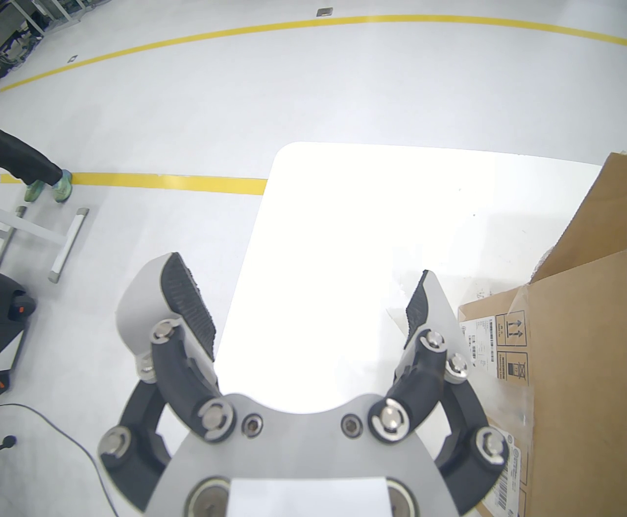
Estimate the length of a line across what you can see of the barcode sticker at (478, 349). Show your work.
True span ≈ 5.7 cm
Opposite edges: (477, 319), (479, 367)
Apparent span = √((479 - 477)² + (367 - 319)²) = 48 px
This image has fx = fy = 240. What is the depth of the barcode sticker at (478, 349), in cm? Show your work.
Depth = focal length × true span / apparent span = 240 × 5.7 / 48 = 28.5 cm
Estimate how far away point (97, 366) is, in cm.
106.9
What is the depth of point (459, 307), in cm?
35.4
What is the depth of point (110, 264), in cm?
123.2
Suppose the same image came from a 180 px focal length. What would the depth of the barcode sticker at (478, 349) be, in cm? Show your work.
Depth = focal length × true span / apparent span = 180 × 5.7 / 48 = 21.4 cm
